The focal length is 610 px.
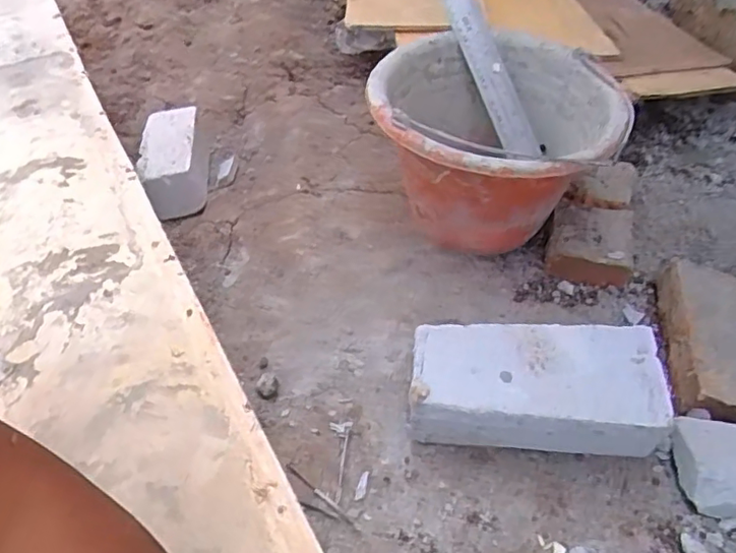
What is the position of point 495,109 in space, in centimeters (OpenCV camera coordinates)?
(14.2, -18.6, 68.3)

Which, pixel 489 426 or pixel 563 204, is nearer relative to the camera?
pixel 489 426

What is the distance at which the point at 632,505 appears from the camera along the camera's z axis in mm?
493

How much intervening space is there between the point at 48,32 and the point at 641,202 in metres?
1.125

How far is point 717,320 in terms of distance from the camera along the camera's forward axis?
2.001 ft

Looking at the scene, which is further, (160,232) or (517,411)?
(160,232)

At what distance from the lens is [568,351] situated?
50.4 centimetres

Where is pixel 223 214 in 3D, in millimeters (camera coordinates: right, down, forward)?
(-194, -83, 823)

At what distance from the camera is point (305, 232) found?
0.723m

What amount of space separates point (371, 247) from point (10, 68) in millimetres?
772

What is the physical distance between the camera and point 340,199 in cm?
77.6

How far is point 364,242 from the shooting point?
70.1 centimetres

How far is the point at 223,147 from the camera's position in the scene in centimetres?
97.6

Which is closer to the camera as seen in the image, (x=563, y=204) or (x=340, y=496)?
(x=340, y=496)

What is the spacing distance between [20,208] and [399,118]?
45.1 cm

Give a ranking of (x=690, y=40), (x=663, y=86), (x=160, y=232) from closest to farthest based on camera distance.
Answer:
(x=160, y=232) → (x=663, y=86) → (x=690, y=40)

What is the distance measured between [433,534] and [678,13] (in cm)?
91.9

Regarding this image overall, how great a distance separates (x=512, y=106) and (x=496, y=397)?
0.354 metres

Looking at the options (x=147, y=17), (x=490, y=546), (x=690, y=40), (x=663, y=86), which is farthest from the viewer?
(x=147, y=17)

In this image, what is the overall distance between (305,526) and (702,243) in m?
0.553

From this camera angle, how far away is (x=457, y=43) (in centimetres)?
69.0

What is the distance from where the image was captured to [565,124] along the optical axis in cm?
67.4

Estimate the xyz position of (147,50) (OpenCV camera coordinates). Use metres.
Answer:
(-0.448, -0.460, 1.249)
